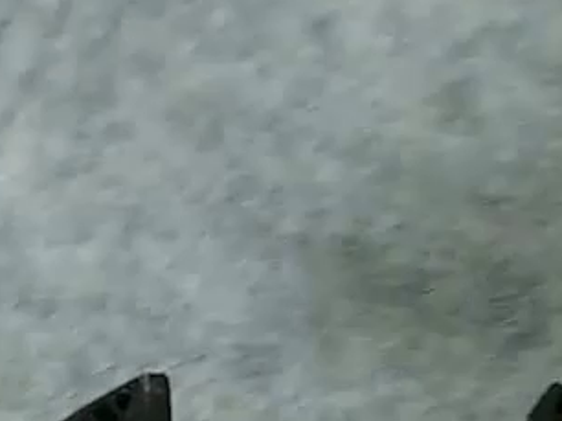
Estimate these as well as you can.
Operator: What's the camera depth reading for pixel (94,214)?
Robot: 18.1cm
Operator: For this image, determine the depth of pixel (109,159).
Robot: 18.0cm
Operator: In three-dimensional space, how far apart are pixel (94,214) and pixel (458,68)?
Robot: 8.4cm
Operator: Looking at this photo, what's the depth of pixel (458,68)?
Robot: 18.5cm
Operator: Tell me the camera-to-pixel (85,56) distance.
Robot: 17.6cm
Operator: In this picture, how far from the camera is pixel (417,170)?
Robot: 18.7cm
